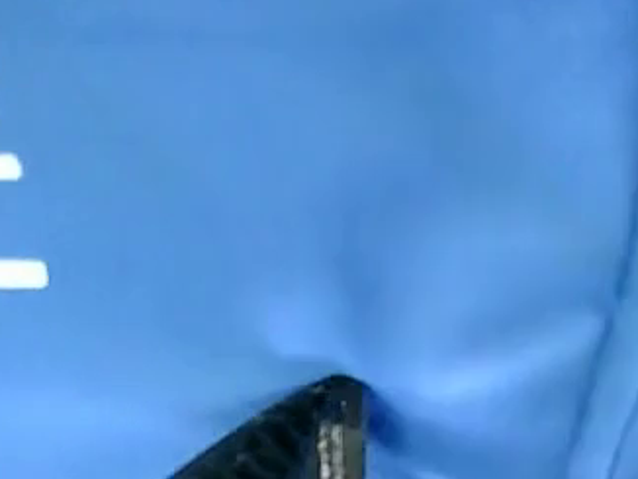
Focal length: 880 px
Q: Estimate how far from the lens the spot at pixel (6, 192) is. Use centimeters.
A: roughly 11.1cm
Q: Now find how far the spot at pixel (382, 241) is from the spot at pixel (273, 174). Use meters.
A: roughly 0.016m
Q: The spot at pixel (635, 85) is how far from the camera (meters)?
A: roughly 0.096m
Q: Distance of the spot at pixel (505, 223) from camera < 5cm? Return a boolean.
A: false
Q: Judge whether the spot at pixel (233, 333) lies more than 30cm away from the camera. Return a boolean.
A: false
